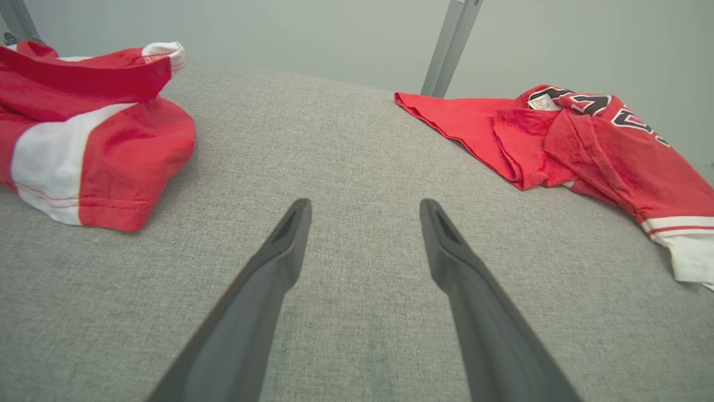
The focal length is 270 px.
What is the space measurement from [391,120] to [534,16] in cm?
50.7

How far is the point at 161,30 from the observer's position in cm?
54.2

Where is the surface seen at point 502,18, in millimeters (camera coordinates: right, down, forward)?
(301, -363, 557)

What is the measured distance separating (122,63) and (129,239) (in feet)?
0.41

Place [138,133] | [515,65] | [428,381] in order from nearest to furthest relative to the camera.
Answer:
[428,381]
[138,133]
[515,65]

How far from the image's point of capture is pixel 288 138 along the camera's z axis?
237 millimetres

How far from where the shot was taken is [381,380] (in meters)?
0.13

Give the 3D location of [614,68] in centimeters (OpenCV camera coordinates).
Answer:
(60.8, -29.5, 61.8)

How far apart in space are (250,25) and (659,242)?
2.294 feet

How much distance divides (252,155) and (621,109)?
1.126 ft

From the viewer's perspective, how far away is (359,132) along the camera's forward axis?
0.869ft

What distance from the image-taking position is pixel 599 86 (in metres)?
0.65

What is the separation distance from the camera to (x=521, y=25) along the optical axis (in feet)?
1.85

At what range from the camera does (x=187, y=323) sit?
128 millimetres

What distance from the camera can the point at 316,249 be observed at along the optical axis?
166 millimetres

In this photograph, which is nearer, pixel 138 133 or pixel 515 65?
pixel 138 133

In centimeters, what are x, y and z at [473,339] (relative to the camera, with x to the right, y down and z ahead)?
(2.9, 3.6, 6.7)

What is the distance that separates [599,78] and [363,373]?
0.85 m

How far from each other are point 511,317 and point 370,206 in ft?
0.45

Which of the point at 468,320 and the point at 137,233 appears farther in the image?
the point at 137,233

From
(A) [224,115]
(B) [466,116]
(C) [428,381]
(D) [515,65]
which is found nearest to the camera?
(C) [428,381]

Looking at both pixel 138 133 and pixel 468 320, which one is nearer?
pixel 468 320

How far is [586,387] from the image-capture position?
5.45 inches
